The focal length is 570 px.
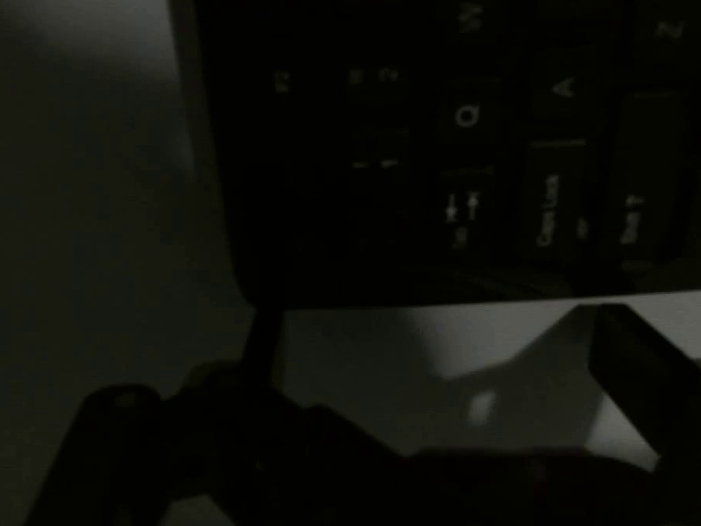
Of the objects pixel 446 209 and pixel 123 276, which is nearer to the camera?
pixel 446 209

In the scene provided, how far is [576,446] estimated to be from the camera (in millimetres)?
183

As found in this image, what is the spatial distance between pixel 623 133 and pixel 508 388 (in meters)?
0.082

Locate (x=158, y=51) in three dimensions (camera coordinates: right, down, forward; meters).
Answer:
(-0.047, -0.052, 0.138)

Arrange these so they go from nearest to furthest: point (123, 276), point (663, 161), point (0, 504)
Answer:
point (663, 161), point (123, 276), point (0, 504)

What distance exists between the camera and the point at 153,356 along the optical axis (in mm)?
182

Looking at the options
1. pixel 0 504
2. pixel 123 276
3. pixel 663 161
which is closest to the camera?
pixel 663 161

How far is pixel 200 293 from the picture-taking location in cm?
16.9

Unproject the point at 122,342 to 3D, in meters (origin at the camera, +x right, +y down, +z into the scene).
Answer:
(-0.073, 0.026, 0.180)

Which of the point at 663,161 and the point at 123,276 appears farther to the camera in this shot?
the point at 123,276

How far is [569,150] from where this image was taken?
0.427 feet

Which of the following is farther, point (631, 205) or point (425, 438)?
point (425, 438)

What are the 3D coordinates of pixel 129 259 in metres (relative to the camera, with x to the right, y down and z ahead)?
(-0.065, -0.001, 0.166)

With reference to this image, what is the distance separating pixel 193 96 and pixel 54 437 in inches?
5.49

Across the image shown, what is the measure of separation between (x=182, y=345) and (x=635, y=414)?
128 millimetres

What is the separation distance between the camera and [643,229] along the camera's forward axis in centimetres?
13.8

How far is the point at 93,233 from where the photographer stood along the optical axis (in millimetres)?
163

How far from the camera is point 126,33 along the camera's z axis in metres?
0.137

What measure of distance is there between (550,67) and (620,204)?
36 mm

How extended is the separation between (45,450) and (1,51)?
0.465 feet

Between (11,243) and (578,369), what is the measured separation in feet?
0.562

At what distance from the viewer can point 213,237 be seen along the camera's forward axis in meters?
0.160

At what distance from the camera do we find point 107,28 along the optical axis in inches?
5.39
